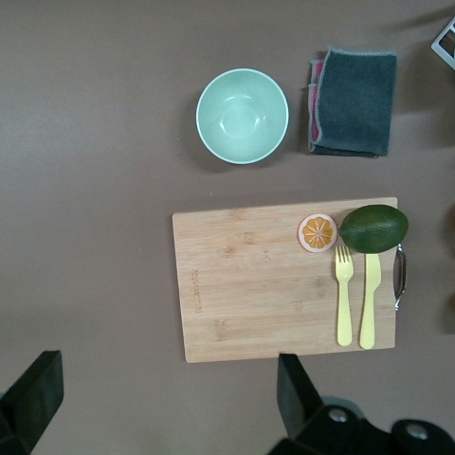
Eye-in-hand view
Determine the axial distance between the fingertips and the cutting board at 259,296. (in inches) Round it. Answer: 15 inches
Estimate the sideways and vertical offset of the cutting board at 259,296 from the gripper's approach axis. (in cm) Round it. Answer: Right by 11 centimeters, down by 9 centimeters
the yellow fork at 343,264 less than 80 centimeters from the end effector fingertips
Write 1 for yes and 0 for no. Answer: 1
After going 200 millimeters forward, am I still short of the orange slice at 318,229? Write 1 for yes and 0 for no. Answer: 1
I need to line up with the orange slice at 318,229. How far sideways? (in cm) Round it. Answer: Right by 19 centimeters
